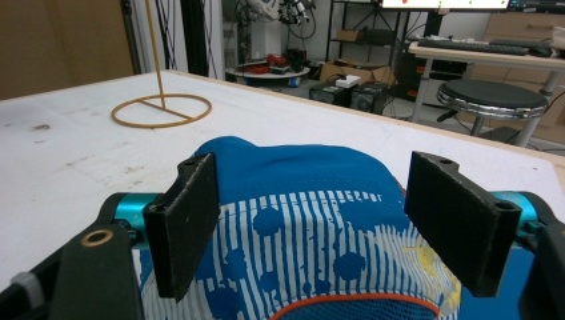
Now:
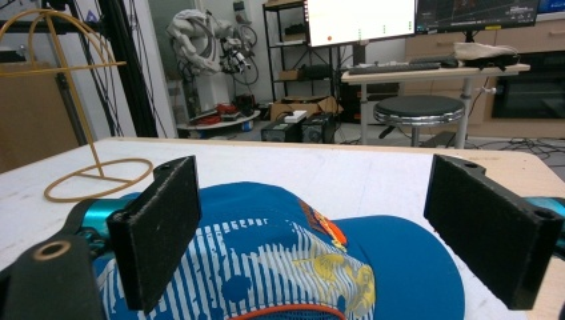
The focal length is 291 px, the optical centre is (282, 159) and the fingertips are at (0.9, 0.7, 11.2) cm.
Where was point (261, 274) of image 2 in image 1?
[377, 256]
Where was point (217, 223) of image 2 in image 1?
[332, 190]
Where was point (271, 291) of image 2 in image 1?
[383, 276]
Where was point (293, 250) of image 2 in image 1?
[403, 235]
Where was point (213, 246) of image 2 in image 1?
[330, 215]
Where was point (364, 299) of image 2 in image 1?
[450, 298]
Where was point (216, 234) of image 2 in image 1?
[331, 202]
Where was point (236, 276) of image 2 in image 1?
[351, 253]
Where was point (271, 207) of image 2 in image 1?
[381, 182]
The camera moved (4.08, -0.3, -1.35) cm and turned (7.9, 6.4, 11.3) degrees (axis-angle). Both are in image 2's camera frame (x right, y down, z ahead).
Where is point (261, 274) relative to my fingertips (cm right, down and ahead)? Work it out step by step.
Same point in image 1: (377, 256)
Lens distortion: small
Corrected for the turn = (377, 256) rotated by (-7.9, -6.4, -11.3) degrees = (367, 280)
Parallax in x = 367 - 261 = 106 px
Pixels from centre = 367 - 282 = 85 px
Depth = (focal length * move right - pixels from centre * move ahead) / parallax = (291 * 4.08 - 85 * (-1.35)) / 106 = (1187.28 - (-114.75)) / 106 = 1302.03 / 106 = 12.3 cm
Right of the camera = (x - centre x) * depth / focal length = (261 - 282) * 12.3 / 291 = -0.9 cm
Down from the camera = (y - centre y) * depth / focal length = (274 - 159) * 12.3 / 291 = 4.9 cm
From the fingertips = (right, down, depth) - fingertips = (-0.9, 4.9, 12.3) - (0.9, 0.7, 11.2) = (-1.8, 4.2, 1.1) cm
Would closing now pinch that exact spot? no
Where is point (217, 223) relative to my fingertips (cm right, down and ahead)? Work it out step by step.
Same point in image 1: (332, 190)
Lens distortion: small
Corrected for the turn = (332, 190) rotated by (-7.9, -6.4, -11.3) degrees = (309, 223)
Parallax in x = 309 - 217 = 92 px
Pixels from centre = 309 - 282 = 27 px
Depth = (focal length * move right - pixels from centre * move ahead) / parallax = (291 * 4.08 - 27 * (-1.35)) / 92 = (1187.28 - (-36.45)) / 92 = 1223.73 / 92 = 13.3 cm
Right of the camera = (x - centre x) * depth / focal length = (217 - 282) * 13.3 / 291 = -3.0 cm
Down from the camera = (y - centre y) * depth / focal length = (223 - 159) * 13.3 / 291 = 2.9 cm
From the fingertips = (right, down, depth) - fingertips = (-3.0, 2.9, 13.3) - (0.9, 0.7, 11.2) = (-3.9, 2.2, 2.1) cm
Would closing now pinch that exact spot? no
